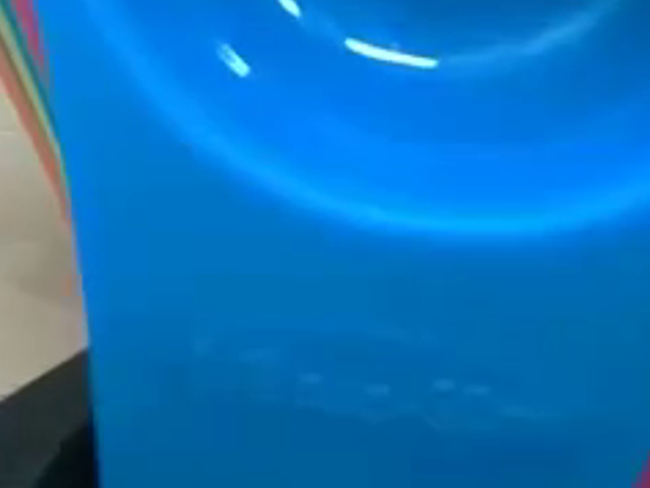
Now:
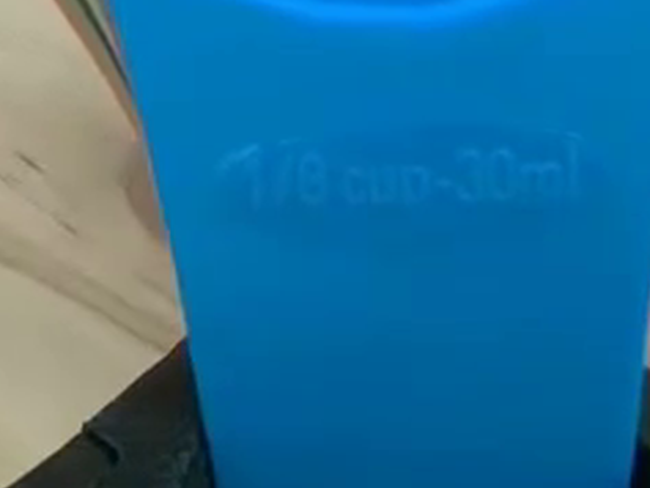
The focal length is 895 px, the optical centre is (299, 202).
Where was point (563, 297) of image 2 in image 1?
moved
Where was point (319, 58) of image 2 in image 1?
moved
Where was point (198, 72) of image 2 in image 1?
moved
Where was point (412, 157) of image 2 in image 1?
moved
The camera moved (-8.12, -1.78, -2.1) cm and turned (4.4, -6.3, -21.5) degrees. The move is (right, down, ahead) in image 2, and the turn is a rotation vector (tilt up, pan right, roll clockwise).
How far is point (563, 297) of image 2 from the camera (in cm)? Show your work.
Match in image 1: it moved, so can't triangulate
Depth ≈ 6.5 cm
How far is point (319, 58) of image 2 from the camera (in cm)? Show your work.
Match in image 1: it moved, so can't triangulate
Depth ≈ 6.0 cm
